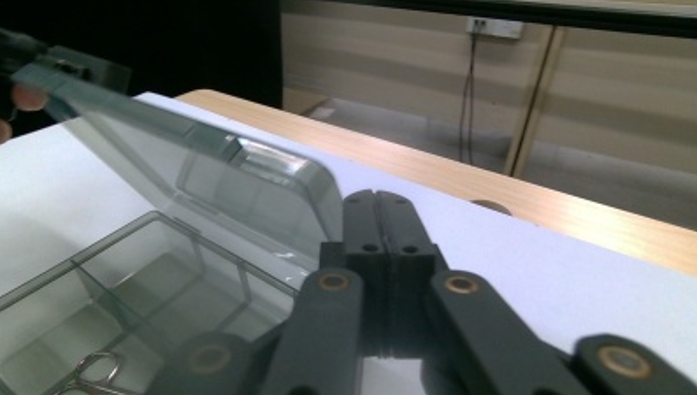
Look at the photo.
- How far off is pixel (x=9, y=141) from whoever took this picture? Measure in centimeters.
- About 46.2 centimeters.
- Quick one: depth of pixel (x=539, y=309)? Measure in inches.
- About 10.4 inches.
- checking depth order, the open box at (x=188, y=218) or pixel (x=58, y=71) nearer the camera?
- Pixel (x=58, y=71).
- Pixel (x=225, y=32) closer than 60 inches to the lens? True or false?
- True.
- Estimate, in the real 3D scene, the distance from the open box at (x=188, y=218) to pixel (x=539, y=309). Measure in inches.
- About 10.0 inches.
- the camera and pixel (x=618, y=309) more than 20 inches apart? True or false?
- False.
